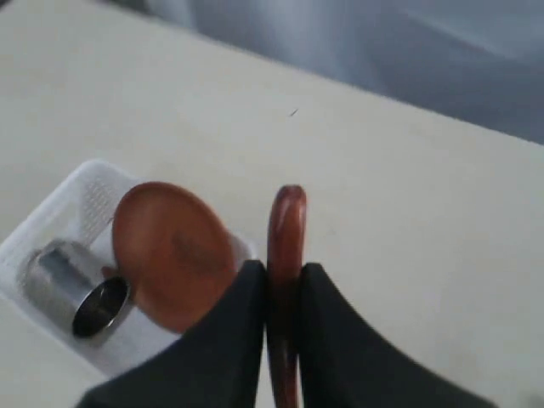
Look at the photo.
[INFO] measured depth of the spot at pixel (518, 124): 818 millimeters
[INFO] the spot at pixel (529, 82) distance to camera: 747 millimeters
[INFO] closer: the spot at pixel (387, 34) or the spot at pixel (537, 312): the spot at pixel (537, 312)
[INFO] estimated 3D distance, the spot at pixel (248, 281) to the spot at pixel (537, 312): 419 millimeters
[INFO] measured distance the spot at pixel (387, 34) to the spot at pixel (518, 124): 309 millimeters
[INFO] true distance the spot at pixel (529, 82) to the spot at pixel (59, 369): 825 millimeters
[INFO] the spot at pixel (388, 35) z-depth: 792 millimeters
